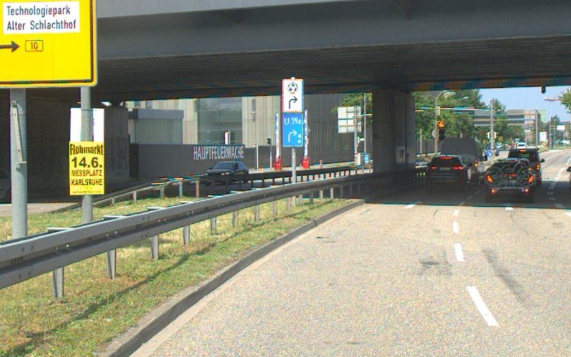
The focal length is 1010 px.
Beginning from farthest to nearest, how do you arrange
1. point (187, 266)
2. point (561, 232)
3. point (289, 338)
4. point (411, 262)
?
1. point (561, 232)
2. point (411, 262)
3. point (187, 266)
4. point (289, 338)

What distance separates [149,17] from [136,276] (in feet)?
75.6

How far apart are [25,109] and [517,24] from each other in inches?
1246

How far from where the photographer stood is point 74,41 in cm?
1459

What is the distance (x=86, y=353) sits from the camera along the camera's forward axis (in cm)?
753

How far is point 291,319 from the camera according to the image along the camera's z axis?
33.2 ft

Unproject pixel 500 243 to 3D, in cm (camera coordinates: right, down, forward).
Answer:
(411, 119, 1917)

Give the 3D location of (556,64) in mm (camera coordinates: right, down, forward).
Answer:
(10970, -4402, 40331)

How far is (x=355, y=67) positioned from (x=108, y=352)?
3375 centimetres

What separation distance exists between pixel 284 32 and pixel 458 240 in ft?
52.5

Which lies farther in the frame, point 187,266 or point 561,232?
point 561,232

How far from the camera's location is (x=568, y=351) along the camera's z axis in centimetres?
864

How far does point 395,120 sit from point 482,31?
820 inches

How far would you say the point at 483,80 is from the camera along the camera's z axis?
50.7m

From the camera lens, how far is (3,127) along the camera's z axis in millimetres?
52426

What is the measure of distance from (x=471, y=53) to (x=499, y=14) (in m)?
3.89

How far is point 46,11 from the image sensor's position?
1464cm

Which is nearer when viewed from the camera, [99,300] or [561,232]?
[99,300]

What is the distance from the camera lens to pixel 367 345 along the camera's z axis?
8.88 metres

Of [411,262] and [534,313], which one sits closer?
[534,313]

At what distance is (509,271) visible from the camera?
14657mm

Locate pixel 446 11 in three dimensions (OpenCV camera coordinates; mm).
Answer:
(5163, -5106, 32080)

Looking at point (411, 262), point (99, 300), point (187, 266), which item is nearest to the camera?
point (99, 300)
